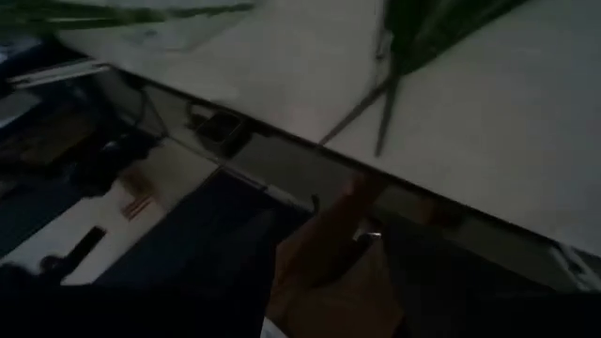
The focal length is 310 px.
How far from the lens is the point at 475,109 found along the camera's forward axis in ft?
0.566

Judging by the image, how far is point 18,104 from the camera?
0.503 meters

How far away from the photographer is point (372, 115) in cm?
22.0

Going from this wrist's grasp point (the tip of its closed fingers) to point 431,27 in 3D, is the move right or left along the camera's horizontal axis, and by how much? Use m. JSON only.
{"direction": "right", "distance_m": 0.053}

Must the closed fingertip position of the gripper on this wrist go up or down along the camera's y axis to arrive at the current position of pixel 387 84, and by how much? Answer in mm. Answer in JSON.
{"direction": "up", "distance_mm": 73}

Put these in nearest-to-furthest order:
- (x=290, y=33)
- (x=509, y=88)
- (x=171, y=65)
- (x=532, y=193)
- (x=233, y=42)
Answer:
1. (x=509, y=88)
2. (x=532, y=193)
3. (x=290, y=33)
4. (x=233, y=42)
5. (x=171, y=65)

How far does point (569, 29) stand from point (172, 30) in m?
0.311

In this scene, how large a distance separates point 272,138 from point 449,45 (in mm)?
202

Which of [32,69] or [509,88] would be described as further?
[32,69]

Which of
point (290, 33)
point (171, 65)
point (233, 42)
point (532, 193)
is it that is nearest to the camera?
point (532, 193)

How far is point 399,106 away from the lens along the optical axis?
201 millimetres

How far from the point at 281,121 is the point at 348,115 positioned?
0.082 metres

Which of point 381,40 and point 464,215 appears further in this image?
point 464,215

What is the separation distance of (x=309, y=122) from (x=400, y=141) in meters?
0.084

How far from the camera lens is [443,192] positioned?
22.7 centimetres

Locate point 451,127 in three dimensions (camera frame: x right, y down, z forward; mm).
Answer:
(93, -26, 189)

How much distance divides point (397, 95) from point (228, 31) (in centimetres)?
15.3

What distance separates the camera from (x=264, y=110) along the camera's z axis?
0.298 meters

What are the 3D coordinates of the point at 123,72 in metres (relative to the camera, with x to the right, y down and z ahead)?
(-0.271, -0.146, 0.452)

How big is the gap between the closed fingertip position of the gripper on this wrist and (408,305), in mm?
37

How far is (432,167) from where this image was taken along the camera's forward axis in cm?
21.8

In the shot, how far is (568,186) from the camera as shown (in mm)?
170

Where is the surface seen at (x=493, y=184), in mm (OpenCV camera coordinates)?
(125, 10, 198)

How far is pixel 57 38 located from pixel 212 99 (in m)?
0.389

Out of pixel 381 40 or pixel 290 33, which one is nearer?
pixel 381 40

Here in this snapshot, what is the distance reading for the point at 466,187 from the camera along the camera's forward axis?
212mm

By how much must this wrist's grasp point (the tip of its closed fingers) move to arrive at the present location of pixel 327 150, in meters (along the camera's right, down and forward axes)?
(0.012, -0.036, 0.170)
